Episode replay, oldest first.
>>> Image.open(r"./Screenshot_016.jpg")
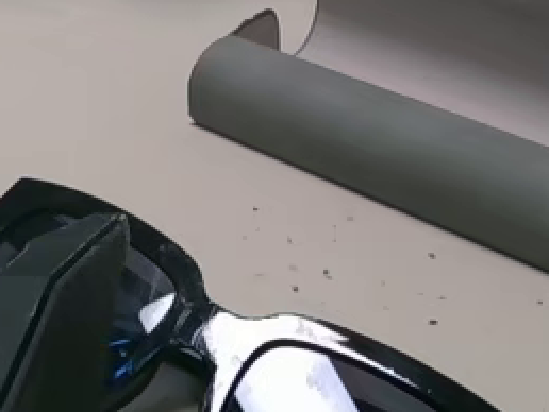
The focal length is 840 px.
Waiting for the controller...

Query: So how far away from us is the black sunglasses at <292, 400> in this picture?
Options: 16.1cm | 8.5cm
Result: 16.1cm
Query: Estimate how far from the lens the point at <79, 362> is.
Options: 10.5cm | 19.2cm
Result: 10.5cm
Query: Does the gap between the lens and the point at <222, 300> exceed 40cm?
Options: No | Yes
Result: No
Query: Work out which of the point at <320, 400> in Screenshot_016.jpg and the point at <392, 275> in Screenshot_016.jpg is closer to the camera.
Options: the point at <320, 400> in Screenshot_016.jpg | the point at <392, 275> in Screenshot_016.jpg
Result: the point at <320, 400> in Screenshot_016.jpg
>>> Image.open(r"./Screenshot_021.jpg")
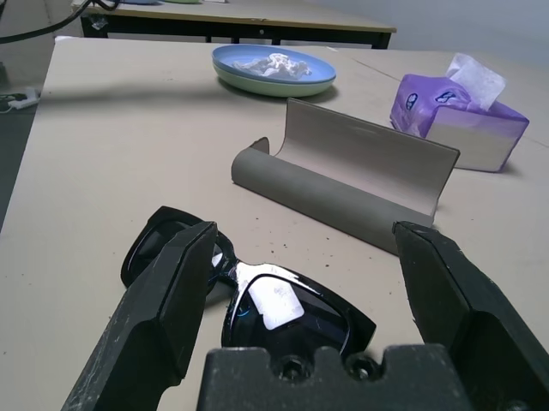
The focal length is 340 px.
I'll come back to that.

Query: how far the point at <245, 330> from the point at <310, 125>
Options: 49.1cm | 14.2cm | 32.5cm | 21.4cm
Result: 21.4cm
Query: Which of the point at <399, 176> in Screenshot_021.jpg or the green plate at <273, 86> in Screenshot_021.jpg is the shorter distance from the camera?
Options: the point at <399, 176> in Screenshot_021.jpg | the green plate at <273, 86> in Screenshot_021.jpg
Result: the point at <399, 176> in Screenshot_021.jpg
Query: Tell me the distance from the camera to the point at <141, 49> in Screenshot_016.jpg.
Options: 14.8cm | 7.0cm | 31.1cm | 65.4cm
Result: 31.1cm
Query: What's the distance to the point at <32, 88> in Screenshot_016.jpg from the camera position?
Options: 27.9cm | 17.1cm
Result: 27.9cm
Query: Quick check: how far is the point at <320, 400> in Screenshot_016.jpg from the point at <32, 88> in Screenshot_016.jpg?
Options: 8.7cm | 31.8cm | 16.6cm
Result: 16.6cm
